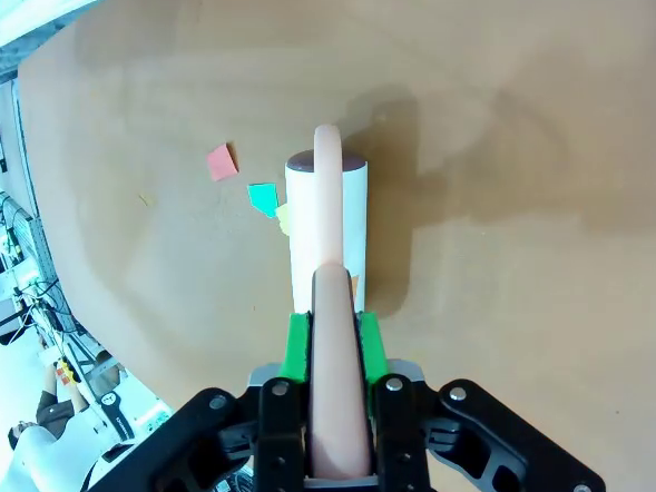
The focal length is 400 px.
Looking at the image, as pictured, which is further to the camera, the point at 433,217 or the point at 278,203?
the point at 278,203

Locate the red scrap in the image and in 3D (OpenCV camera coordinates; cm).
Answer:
(223,161), at (-7.9, -6.4, 29.5)

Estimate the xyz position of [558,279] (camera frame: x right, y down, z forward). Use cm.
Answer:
(11.1, 1.6, 17.3)

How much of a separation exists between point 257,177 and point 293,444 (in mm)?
214

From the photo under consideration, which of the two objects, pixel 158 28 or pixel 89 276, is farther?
pixel 89 276

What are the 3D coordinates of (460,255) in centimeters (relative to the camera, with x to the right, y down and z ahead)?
(6.9, 0.5, 20.3)

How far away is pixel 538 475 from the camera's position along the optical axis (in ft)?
0.260

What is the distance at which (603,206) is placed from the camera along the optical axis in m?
0.149

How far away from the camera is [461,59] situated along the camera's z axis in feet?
0.555

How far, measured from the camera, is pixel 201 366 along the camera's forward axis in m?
0.447

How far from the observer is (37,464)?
0.595 meters

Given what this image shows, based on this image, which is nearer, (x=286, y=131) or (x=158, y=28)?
(x=286, y=131)

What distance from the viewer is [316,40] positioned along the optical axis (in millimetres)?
216

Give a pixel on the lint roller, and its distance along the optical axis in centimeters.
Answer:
(329, 236), 15.3 centimeters

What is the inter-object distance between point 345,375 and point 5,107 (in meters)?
2.104

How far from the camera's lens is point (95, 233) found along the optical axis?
54.4 cm

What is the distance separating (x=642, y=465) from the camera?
0.530ft

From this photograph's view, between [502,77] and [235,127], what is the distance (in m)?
0.188

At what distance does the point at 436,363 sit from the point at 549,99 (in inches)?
6.45
